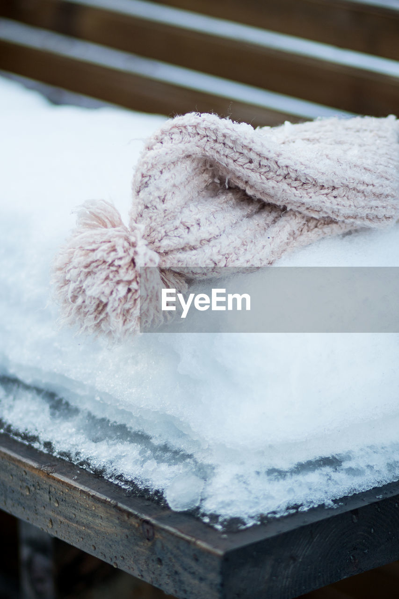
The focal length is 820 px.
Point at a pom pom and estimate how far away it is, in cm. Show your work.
Position in the image: (104, 273)
Edge pixels: (102, 200), (105, 334)
Span in pixels = sqrt((105 - 102)^2 + (334 - 200)^2) = 134 px
True span: about 8.5 cm
Distance = focal length * true span / span in pixels = 820 * 8.5 / 134 = 52.0 cm
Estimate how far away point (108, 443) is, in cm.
58.7
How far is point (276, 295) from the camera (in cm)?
55.5
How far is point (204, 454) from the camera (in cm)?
55.5
